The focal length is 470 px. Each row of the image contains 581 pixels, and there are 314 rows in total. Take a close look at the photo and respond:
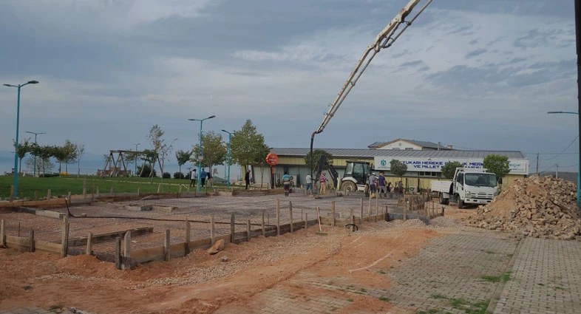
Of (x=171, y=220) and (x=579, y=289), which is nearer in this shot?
(x=579, y=289)

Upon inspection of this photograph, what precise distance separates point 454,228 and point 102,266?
12162mm

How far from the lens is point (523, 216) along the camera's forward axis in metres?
16.1

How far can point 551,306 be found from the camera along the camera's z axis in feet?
22.6

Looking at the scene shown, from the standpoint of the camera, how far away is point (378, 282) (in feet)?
26.3

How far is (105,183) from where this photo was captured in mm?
32875

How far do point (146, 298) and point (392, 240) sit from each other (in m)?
7.33

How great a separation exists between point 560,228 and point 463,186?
30.4 feet

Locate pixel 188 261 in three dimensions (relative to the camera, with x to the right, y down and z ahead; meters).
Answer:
(-2.01, 2.06, 9.29)

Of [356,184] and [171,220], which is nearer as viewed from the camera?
[171,220]

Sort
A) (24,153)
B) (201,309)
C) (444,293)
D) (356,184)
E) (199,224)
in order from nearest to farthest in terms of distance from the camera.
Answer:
(201,309)
(444,293)
(199,224)
(356,184)
(24,153)

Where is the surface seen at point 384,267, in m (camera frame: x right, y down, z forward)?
(1.85, 2.18, 9.38)

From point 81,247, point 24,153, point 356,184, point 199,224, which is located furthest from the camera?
point 24,153

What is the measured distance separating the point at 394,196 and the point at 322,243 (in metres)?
19.6

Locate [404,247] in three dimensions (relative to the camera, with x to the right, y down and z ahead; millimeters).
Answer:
(2789, 2220, 11562)

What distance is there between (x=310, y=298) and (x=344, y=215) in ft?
30.7

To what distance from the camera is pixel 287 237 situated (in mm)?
12695

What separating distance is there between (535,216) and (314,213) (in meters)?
7.62

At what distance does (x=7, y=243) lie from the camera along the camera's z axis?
991cm

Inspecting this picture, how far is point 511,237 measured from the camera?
47.6ft

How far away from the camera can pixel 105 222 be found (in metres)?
13.6

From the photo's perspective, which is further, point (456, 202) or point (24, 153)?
point (24, 153)

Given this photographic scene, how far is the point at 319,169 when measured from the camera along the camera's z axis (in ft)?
110
